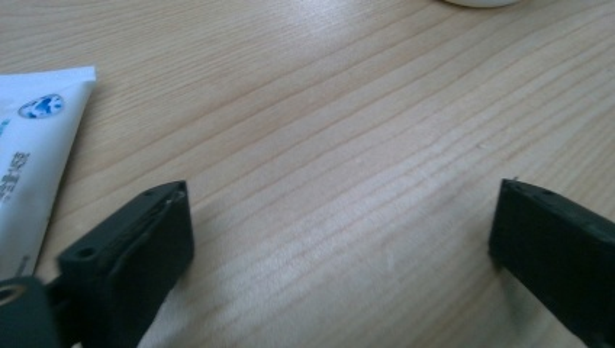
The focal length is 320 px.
Need depth of the spot at x=208, y=39 from the camera. [centimeters] -> Approximately 13.5 cm
Need depth of the spot at x=26, y=215 from the camera. [centimeters] -> Approximately 9.0 cm
Need depth of the spot at x=393, y=266 from the camera. [centimeters] -> Approximately 9.3 cm
